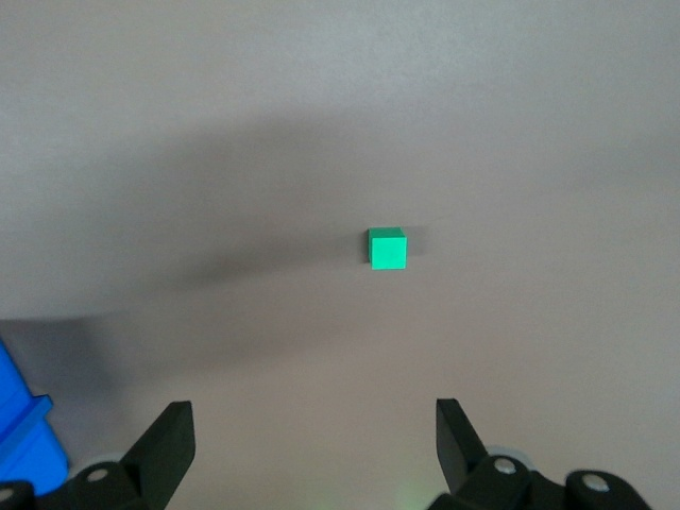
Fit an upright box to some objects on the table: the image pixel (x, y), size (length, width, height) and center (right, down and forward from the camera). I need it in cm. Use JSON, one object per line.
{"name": "green cube", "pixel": [387, 245], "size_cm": [3.7, 3.6, 3.6], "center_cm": [4.9, -0.8, 43.8]}

